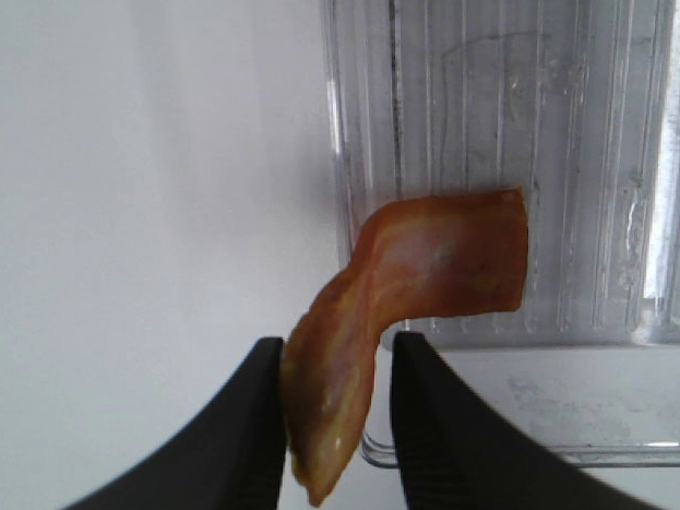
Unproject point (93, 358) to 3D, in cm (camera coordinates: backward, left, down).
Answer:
(-20.9, 9.4, 4.0)

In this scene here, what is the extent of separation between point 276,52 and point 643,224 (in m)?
0.131

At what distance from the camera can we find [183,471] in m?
0.071

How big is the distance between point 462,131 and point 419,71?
23mm

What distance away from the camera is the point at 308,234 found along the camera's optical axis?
18.7cm

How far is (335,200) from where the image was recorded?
18.2 cm

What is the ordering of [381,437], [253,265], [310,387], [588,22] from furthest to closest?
[381,437] → [253,265] → [588,22] → [310,387]

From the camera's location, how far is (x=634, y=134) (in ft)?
0.554

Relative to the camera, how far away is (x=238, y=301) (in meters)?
0.197

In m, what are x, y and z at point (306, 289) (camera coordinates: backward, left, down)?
(-0.194, 0.012, 0.013)

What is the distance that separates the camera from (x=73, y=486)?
0.231 meters

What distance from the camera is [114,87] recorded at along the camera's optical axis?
0.173 metres

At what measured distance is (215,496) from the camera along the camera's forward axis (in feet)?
0.210

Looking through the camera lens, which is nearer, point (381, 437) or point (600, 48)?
point (600, 48)

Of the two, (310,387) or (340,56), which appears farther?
(340,56)

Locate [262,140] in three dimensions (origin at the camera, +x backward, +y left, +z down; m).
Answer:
(-0.176, 0.026, -0.038)

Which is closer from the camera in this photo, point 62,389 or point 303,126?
point 303,126

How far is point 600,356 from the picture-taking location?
196mm

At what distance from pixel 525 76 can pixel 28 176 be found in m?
0.167

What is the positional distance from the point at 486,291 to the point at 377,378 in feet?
0.176

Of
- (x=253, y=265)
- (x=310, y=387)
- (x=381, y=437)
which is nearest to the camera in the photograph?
(x=310, y=387)

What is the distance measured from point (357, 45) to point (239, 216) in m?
0.069
